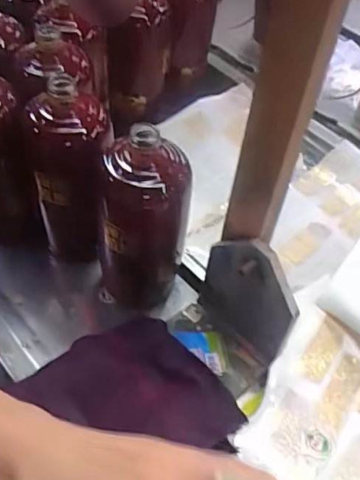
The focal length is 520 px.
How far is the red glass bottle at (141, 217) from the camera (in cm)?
47.8
